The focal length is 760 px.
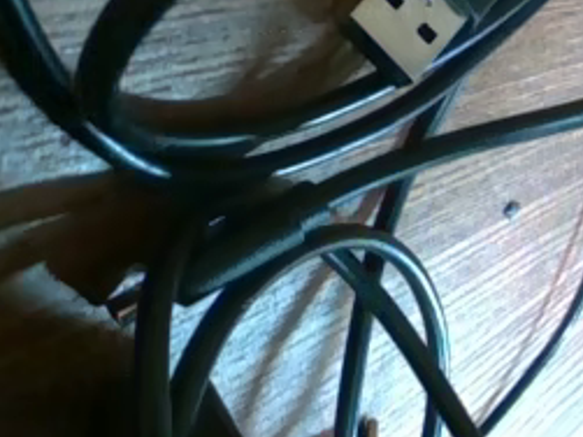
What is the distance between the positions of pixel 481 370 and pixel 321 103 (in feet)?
0.404

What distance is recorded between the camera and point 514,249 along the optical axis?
0.606 ft

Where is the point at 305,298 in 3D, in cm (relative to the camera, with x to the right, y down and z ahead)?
(0.2, 1.2, 12.1)

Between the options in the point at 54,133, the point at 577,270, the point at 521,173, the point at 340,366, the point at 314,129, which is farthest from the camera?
the point at 577,270

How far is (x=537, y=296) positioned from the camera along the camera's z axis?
21.3 cm

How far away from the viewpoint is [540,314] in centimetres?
22.2

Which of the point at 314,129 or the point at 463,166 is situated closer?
the point at 314,129

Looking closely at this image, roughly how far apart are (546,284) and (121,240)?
157mm

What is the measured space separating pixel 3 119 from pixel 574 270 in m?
0.198

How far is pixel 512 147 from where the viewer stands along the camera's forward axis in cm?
15.9

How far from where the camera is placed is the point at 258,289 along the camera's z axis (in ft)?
0.318

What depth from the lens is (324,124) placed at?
0.102 m

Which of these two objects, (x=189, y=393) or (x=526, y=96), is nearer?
(x=189, y=393)

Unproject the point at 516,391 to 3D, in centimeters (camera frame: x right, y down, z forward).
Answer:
(6.2, 4.8, 22.9)

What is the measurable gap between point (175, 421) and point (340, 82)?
0.051 metres

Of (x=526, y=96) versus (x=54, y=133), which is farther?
(x=526, y=96)

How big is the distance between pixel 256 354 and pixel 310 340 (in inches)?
0.52

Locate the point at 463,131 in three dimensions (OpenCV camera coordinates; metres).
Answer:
(0.024, -0.013, 0.113)

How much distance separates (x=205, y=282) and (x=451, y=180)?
69mm

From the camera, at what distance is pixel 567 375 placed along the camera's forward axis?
27.4cm

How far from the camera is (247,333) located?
0.112m

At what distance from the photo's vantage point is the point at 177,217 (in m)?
0.088

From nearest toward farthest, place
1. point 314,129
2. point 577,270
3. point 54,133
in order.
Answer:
point 54,133
point 314,129
point 577,270
